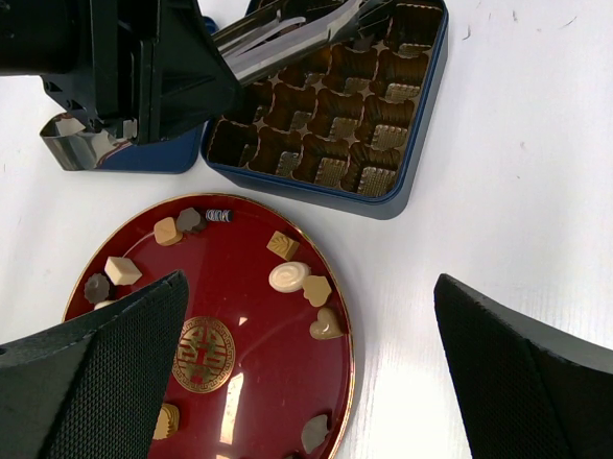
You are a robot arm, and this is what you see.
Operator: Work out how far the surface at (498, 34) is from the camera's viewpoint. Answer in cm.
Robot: 36.7 cm.
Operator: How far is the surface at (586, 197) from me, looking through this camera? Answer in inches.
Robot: 12.5 in.
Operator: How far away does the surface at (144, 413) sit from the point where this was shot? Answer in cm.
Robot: 11.4 cm.
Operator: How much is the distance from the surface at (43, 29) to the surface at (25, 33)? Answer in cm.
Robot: 0.6 cm.
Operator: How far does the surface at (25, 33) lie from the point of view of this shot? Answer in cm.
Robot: 14.9 cm.
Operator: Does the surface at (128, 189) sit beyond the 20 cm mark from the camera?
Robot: Yep.
